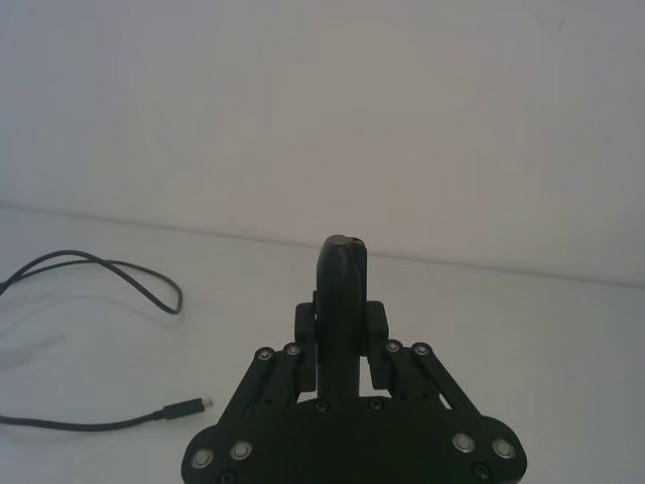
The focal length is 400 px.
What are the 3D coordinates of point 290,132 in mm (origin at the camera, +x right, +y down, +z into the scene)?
(-44, -142, 513)

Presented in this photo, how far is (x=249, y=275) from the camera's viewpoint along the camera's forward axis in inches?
18.58

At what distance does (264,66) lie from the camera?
1.584 feet

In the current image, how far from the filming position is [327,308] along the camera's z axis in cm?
15.7

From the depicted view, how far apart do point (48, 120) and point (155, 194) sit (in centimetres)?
19.9

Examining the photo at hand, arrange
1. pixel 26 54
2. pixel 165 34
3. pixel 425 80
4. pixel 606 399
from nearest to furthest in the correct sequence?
1. pixel 606 399
2. pixel 425 80
3. pixel 165 34
4. pixel 26 54

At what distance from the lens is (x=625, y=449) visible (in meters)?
0.276

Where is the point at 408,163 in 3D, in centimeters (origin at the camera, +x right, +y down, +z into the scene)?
(10.4, -9.7, 49.2)

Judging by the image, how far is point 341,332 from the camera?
0.157 metres

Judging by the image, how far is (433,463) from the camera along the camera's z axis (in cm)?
9.5

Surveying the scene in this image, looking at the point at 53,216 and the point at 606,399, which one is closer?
the point at 606,399

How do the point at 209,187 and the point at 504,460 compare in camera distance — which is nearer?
the point at 504,460

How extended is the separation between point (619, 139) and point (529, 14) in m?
0.163

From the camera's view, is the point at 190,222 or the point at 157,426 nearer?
the point at 157,426

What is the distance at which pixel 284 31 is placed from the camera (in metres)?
0.459

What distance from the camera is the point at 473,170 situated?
474 mm

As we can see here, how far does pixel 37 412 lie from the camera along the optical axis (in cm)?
29.4

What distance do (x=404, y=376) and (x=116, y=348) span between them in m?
0.316

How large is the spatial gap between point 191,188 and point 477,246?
0.415m

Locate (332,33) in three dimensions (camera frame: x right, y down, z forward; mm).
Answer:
(9, -236, 447)

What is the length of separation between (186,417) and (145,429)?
0.092 ft

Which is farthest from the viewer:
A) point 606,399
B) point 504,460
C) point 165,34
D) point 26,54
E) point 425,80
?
point 26,54

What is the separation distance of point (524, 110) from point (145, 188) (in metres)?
0.536
